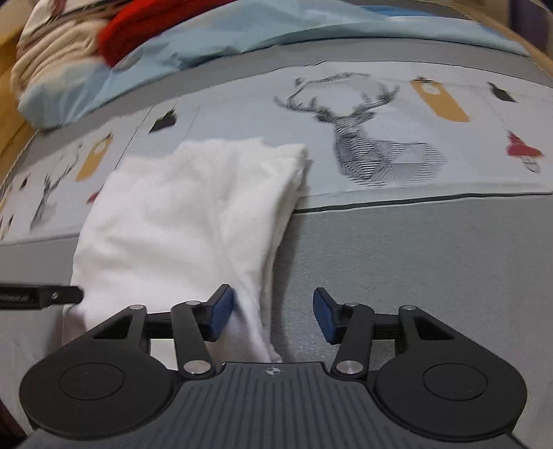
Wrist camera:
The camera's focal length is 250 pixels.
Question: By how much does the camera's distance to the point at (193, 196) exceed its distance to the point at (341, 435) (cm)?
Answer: 17.4

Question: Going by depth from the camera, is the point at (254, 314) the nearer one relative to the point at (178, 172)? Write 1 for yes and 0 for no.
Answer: 1

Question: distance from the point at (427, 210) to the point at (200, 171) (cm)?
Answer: 20.7

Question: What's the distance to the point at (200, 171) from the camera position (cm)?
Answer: 22.0

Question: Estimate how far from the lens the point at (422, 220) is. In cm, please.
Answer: 20.1

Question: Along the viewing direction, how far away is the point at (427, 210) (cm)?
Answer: 20.5

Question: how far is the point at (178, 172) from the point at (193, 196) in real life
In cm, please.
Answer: 3.9

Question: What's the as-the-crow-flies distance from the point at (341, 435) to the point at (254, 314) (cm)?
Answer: 10.0

